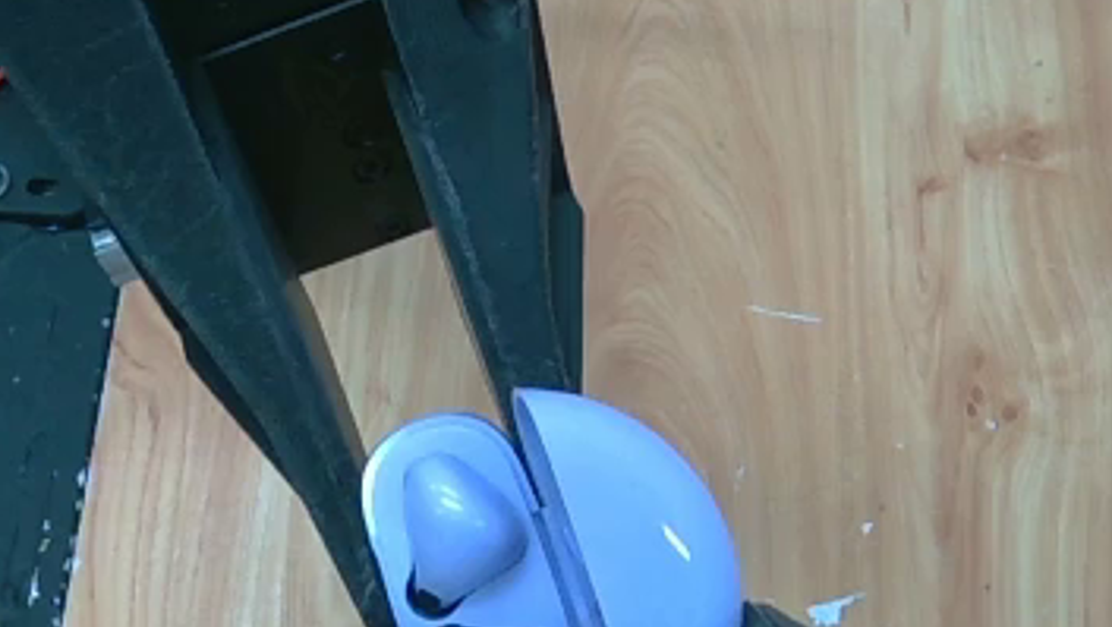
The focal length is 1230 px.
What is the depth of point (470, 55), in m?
0.146
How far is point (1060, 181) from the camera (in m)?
0.390
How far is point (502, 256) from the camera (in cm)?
15.2
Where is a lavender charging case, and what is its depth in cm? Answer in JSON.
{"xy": [625, 578], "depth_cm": 13.1}
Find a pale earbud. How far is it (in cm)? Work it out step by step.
Location: (464, 530)
Opposite edges: (461, 462), (471, 594)
Apparent size = √((471 - 461)² + (594 - 462)²) = 132 px
Real size ≈ 1.5 cm
Depth = focal length · real size / apparent size = 1230 · 1.5 / 132 = 14.0 cm
